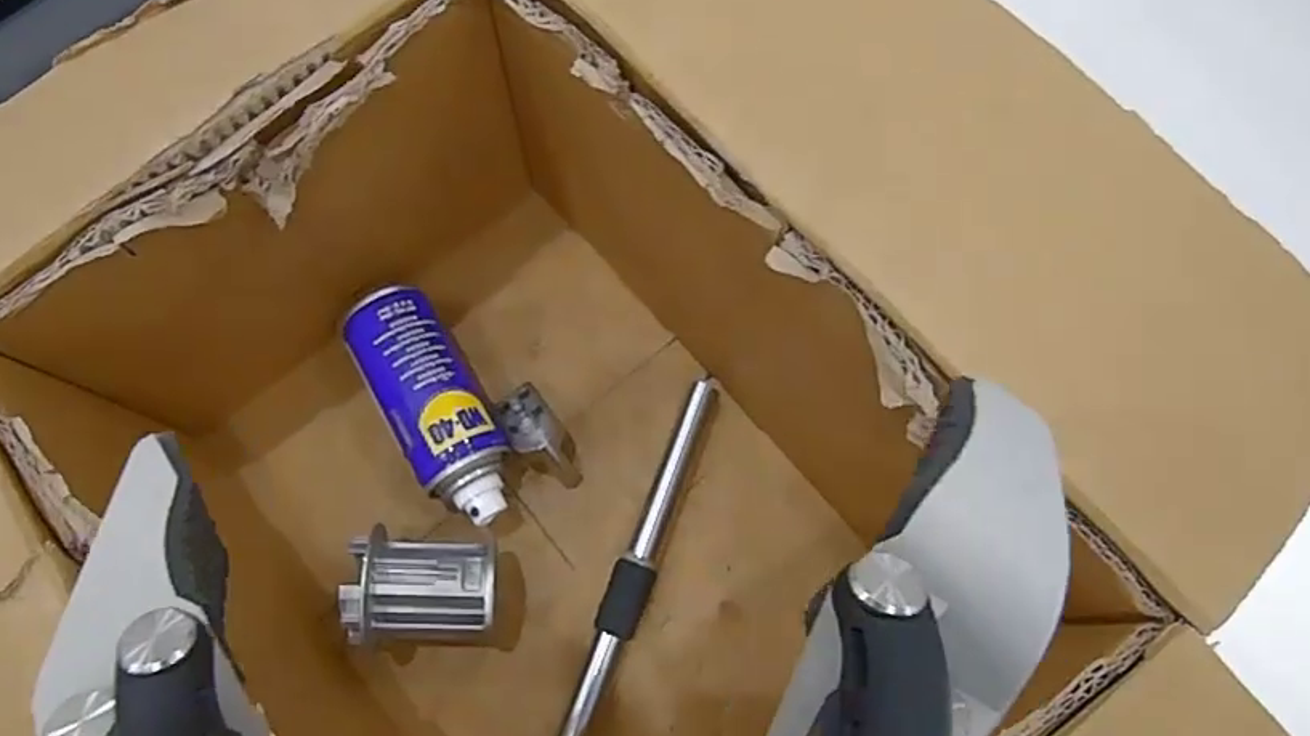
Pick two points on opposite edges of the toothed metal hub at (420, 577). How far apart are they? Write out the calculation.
True size: about 4.1 cm
Opposite edges: (420, 541), (420, 640)
Apparent size = 640 - 541 = 99 px
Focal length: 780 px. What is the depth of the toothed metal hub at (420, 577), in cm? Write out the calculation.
Distance from the camera = focal length * true size / apparent size = 780 * 4.1 / 99 = 32.3 cm
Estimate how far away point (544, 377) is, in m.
0.394
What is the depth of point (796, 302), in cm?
26.1
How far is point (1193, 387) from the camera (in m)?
0.208
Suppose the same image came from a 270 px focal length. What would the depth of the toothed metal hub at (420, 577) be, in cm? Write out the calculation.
Distance from the camera = focal length * true size / apparent size = 270 * 4.1 / 99 = 11.2 cm
